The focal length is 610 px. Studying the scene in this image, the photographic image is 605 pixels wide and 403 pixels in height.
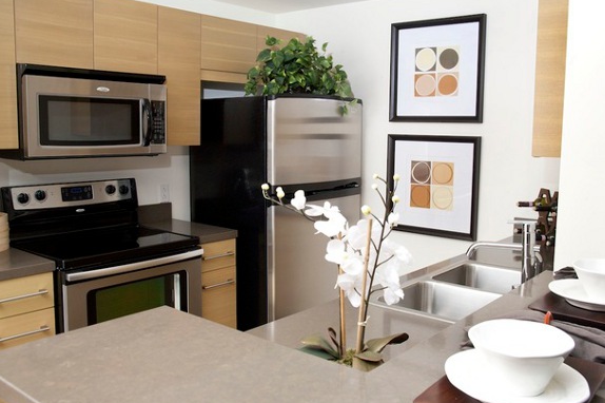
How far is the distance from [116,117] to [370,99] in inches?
64.2

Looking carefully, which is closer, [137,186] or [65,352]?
[65,352]

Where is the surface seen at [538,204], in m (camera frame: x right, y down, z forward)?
(1.02, 0.01, 2.64)

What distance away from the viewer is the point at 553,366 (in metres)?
0.81

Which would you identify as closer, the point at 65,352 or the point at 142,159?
the point at 65,352

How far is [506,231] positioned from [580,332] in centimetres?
234

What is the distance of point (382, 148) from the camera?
12.6ft

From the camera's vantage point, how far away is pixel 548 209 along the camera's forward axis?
104 inches

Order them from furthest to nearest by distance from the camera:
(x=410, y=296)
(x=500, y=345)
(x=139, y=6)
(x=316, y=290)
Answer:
(x=316, y=290)
(x=139, y=6)
(x=410, y=296)
(x=500, y=345)

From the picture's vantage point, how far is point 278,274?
3.39 metres

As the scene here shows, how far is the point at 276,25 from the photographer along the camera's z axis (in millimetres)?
4326

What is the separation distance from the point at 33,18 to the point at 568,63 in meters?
2.22

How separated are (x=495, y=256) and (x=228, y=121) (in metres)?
1.64

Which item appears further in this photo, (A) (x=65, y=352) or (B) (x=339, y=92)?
(B) (x=339, y=92)

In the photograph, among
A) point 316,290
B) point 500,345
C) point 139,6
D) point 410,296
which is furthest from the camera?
point 316,290

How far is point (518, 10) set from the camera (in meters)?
3.24

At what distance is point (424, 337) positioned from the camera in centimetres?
163

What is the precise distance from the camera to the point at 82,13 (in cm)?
286

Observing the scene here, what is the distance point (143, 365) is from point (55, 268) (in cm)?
182

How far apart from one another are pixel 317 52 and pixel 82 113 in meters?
1.56

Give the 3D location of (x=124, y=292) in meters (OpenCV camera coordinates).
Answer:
(-0.83, 0.43, 2.84)

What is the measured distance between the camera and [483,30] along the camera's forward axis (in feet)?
10.9

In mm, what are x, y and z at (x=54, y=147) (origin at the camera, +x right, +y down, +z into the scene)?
(-1132, -248, 2759)
